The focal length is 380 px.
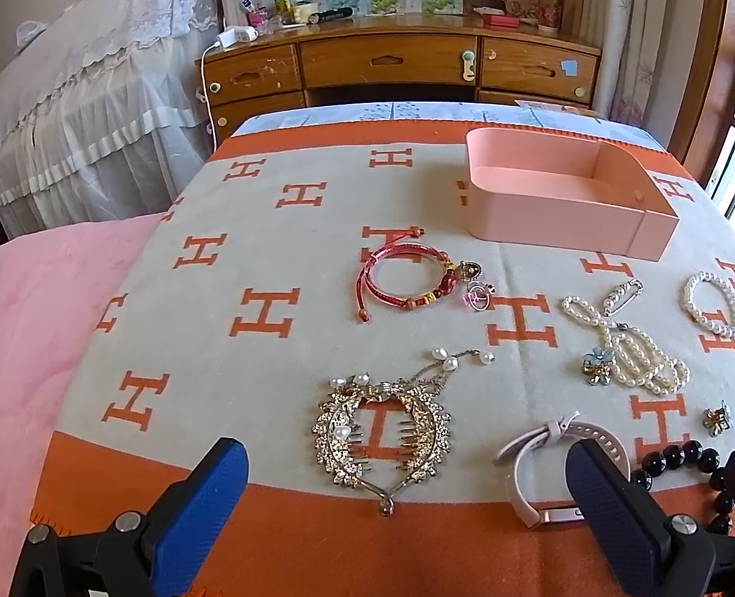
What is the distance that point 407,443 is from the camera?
18.8 cm

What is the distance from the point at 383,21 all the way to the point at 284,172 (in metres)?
0.940

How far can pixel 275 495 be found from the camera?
6.91 inches

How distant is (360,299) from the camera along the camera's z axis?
0.839ft

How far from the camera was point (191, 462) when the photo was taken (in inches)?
7.53

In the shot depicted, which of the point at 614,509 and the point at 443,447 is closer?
the point at 614,509

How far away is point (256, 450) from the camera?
19.4 cm

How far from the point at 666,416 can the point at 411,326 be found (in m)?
0.178

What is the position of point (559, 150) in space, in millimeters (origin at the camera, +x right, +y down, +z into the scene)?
(193, -158, 332)

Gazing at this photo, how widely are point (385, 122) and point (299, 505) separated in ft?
1.504

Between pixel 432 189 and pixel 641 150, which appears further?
pixel 641 150

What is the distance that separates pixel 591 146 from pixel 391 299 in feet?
0.902

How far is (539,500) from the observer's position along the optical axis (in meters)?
0.156

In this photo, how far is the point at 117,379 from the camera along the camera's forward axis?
0.238 m

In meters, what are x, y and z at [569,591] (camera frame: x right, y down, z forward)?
(0.095, 0.139, 0.120)

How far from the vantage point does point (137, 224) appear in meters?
0.647

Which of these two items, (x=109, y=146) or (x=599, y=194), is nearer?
(x=599, y=194)

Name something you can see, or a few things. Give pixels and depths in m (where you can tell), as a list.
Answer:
- pink open box (564,195)
- black bead bracelet (687,471)
- blanket (258,397): 0.217 m
- red cord bracelet (407,281)
- pink smart band (539,466)
- pearl bracelet (712,306)
